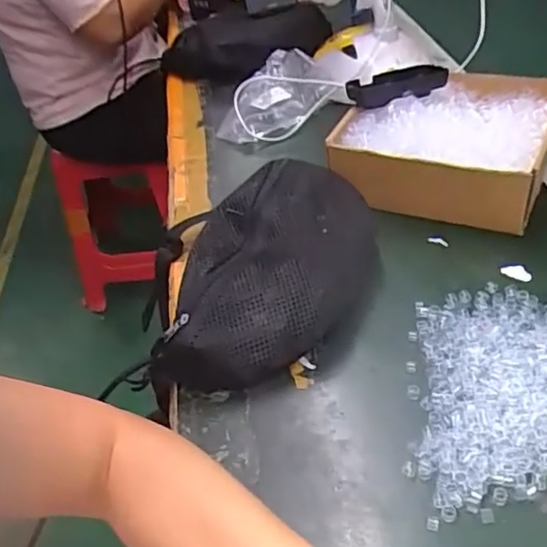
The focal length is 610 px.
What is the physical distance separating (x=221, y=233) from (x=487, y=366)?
0.816ft

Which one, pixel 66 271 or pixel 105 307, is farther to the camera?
pixel 66 271

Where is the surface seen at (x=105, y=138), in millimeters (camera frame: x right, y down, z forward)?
(-373, -300, 1345)

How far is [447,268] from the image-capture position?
559 mm

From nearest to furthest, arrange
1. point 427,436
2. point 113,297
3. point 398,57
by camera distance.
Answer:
point 427,436 < point 398,57 < point 113,297

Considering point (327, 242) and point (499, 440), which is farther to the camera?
point (327, 242)

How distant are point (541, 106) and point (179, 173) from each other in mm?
417

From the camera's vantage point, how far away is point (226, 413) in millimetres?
468

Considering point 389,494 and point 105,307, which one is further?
point 105,307

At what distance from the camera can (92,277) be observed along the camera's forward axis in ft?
5.131

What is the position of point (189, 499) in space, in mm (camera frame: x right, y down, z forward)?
(-49, 133, 357)

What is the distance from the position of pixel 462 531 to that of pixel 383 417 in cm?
9.6

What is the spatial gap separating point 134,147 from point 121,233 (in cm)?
44.2

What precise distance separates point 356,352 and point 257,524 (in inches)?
7.29

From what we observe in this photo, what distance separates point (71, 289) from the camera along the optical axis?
2.127 meters

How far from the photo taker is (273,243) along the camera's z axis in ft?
1.756

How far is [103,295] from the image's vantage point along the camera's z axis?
1.576m

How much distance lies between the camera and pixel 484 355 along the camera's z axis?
46.3cm

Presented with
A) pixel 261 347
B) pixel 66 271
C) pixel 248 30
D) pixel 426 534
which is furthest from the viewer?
pixel 66 271

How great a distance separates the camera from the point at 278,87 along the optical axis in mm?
842

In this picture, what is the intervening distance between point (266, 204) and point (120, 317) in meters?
1.141

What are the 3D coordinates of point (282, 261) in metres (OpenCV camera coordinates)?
(0.007, -0.010, 0.509)

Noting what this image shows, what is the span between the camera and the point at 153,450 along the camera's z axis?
1.241ft
